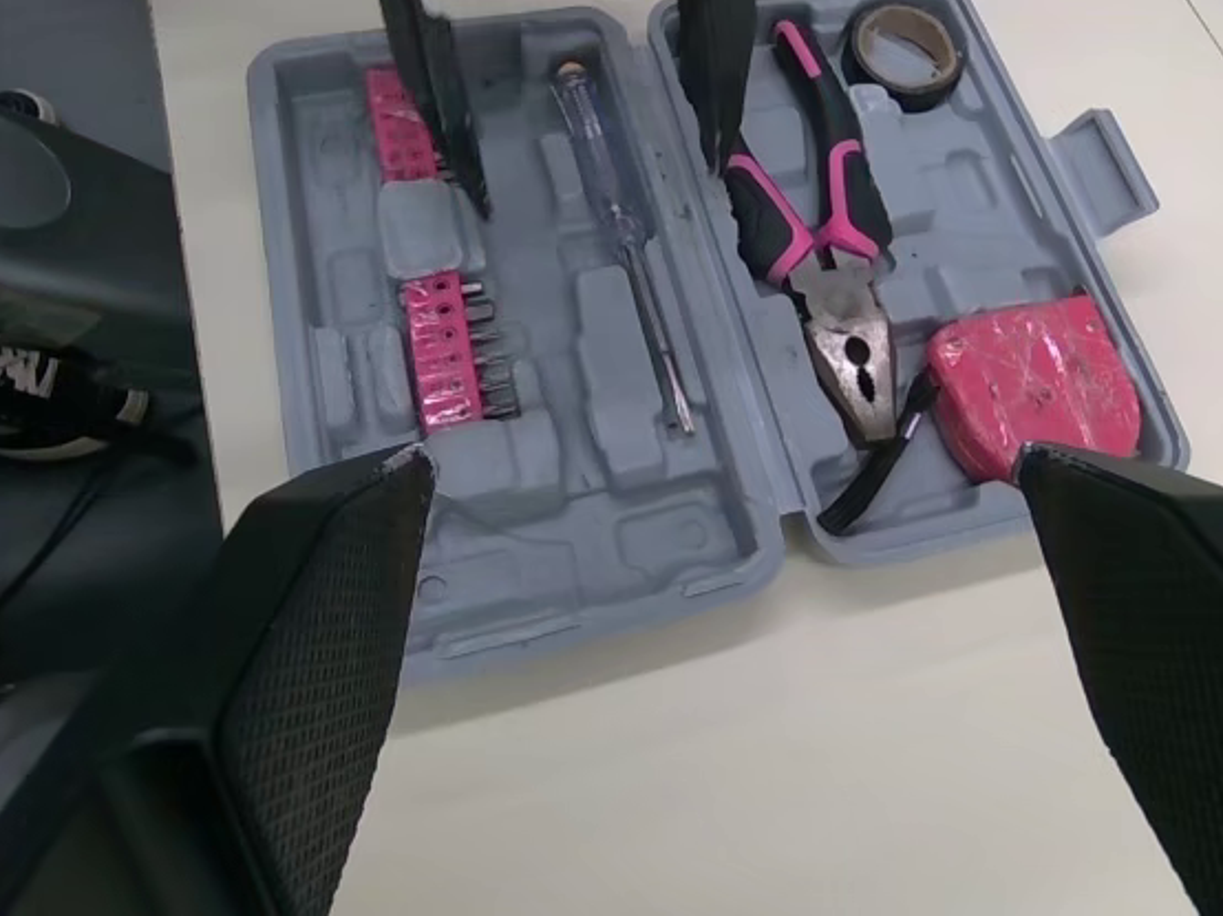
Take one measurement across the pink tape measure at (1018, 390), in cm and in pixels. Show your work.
Real size ≈ 6.0 cm
Endpoints: (934, 408), (1127, 369)
Size in pixels = √((1127 - 934)² + (408 - 369)²) = 197 px
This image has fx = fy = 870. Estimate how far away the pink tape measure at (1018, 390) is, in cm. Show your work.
Depth = focal length · real size / size in pixels = 870 · 6.0 / 197 = 26.5 cm
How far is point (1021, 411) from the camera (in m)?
0.245
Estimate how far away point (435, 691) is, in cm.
21.4
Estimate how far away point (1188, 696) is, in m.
0.070
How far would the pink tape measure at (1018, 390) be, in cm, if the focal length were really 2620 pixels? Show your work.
Depth = focal length · real size / size in pixels = 2620 · 6.0 / 197 = 79.8 cm
